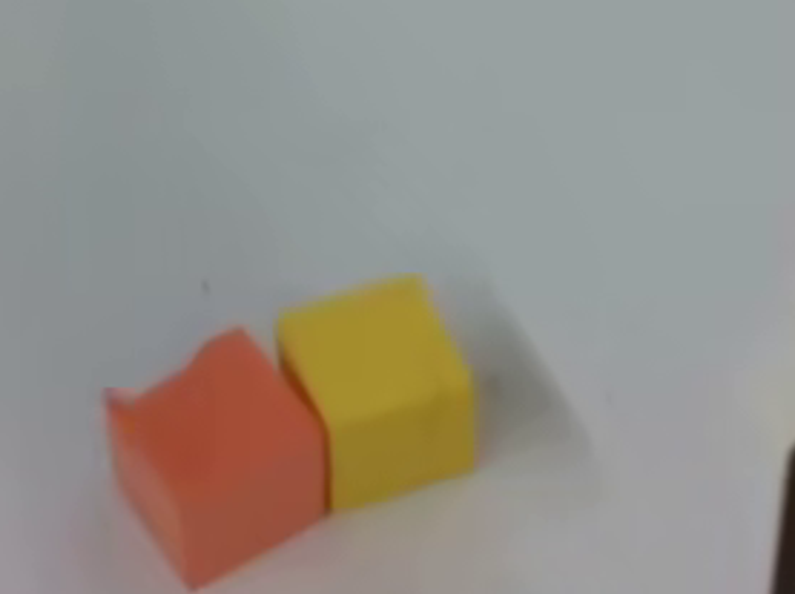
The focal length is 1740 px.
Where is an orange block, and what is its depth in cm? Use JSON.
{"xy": [219, 451], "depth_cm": 37.1}
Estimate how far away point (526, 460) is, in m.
0.406
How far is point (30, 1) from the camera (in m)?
0.532
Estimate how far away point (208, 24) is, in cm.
52.3
